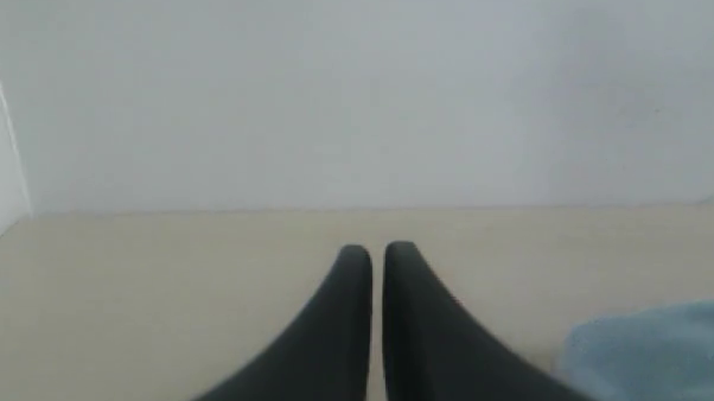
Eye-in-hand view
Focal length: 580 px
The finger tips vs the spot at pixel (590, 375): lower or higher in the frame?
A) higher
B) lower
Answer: A
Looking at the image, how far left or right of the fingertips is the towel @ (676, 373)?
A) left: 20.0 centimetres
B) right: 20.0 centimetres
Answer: B
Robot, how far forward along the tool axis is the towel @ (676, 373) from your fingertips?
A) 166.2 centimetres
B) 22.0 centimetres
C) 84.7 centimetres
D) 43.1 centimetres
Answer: B
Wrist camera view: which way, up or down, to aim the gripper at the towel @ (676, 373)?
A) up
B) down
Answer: B
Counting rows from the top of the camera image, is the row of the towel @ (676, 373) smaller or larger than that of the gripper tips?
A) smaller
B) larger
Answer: B
